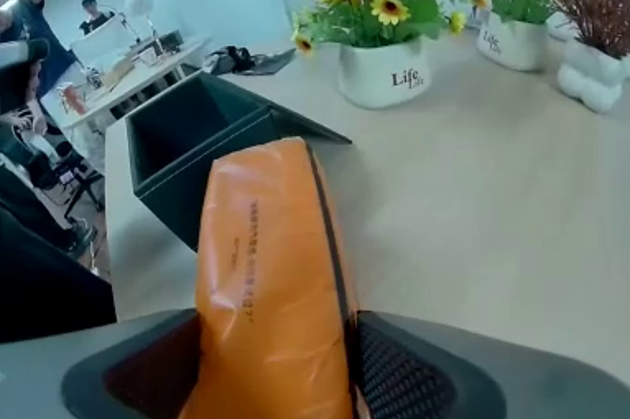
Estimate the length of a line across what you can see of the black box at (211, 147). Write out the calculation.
Actual size ≈ 12.5 cm
Endpoints: (139, 198), (274, 104)
Size in the image = √((274 - 139)² + (198 - 104)²) = 165 px
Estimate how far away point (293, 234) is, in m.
0.095
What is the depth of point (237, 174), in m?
0.112
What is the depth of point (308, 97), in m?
0.373
